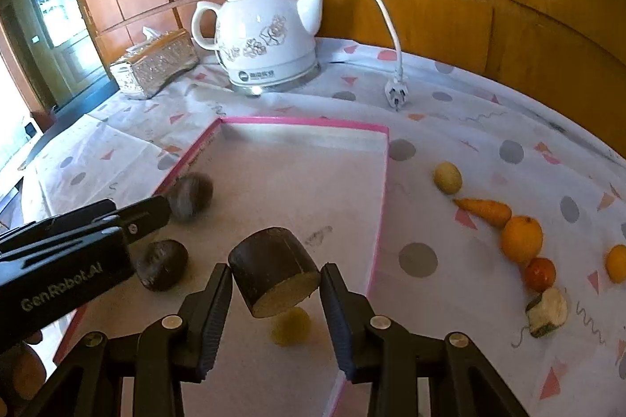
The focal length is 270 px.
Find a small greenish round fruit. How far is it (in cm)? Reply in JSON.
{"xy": [447, 175], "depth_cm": 19.9}
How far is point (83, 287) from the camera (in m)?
0.069
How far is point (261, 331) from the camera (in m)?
0.160
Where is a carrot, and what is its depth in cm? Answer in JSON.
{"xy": [496, 213], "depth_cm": 17.0}
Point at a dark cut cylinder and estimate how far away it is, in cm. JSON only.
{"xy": [274, 272], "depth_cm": 10.2}
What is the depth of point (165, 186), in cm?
23.9
